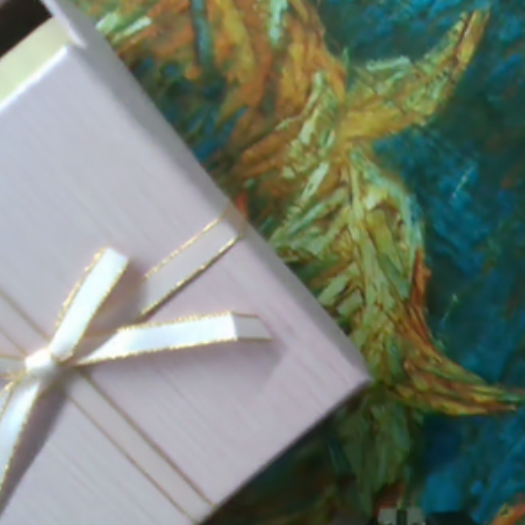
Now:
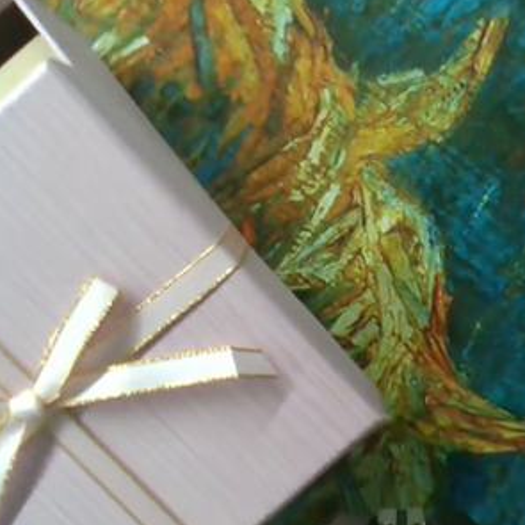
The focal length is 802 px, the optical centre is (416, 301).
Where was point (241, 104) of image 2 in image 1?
[236, 84]
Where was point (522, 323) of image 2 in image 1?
[495, 296]
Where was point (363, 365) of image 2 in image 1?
[348, 332]
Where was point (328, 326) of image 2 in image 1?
[316, 295]
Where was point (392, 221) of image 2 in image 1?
[377, 199]
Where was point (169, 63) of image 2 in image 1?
[170, 43]
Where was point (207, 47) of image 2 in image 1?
[206, 30]
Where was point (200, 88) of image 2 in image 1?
[198, 68]
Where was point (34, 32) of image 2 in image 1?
[48, 14]
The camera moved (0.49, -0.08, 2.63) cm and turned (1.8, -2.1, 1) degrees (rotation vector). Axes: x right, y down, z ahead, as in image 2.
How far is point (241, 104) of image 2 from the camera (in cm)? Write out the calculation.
In image 1: (236, 84)
Lens distortion: small
Corrected for the turn = (236, 84) rotated by (-1.8, 2.1, -1) degrees = (264, 115)
Parallax in x = 264 - 241 = 23 px
Pixels from centre = 264 - 416 = -152 px
Depth = (focal length * move right - pixels from centre * move ahead) / parallax = (802 * 0.49 - (-152) * 2.63) / 23 = (392.98 - (-399.76)) / 23 = 792.74 / 23 = 34.5 cm
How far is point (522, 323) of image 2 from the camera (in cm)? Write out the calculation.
In image 1: (495, 296)
Lens distortion: small
Corrected for the turn = (495, 296) rotated by (-1.8, 2.1, -1) degrees = (525, 320)
Parallax in x = 525 - 522 = 3 px, too small to triangulate
Depth: about 32.0 cm
